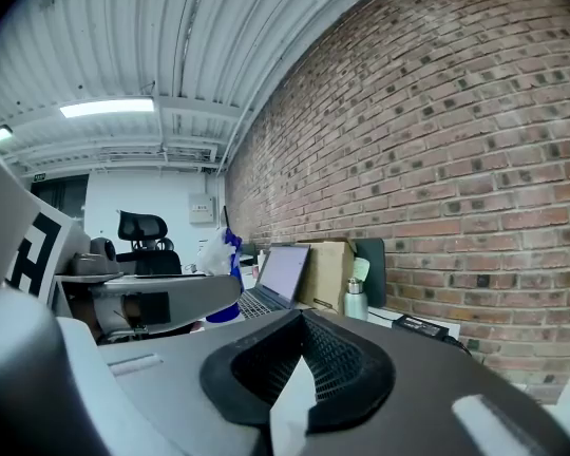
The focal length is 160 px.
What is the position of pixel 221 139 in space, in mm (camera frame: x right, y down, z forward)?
(-1045, -1394, 2307)

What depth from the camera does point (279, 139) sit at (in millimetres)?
1207

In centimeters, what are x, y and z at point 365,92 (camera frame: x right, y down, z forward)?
(35.1, -62.4, 53.5)

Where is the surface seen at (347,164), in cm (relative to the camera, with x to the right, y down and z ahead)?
(28.6, -29.8, 67.0)

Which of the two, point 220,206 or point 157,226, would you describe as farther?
point 220,206

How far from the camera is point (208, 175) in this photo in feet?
9.81

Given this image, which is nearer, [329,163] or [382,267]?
[382,267]

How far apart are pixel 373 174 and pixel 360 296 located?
466 millimetres

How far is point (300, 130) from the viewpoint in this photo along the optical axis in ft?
3.16

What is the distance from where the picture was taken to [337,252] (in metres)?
0.50

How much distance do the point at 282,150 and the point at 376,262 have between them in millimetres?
1057

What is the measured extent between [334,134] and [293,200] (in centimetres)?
48.0

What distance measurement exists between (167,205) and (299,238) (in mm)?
2818

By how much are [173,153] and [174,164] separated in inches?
10.52

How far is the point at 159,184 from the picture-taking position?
2.59 m

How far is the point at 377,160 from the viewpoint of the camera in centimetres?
54.2

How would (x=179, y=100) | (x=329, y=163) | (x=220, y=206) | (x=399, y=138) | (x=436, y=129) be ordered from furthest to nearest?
(x=220, y=206) → (x=179, y=100) → (x=329, y=163) → (x=399, y=138) → (x=436, y=129)

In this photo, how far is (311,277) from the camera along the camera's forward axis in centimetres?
56.8

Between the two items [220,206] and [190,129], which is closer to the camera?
[190,129]

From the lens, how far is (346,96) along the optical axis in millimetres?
628

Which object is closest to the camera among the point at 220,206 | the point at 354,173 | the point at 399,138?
the point at 399,138

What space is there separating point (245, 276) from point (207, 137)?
2250 mm

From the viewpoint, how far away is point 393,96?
0.44 metres
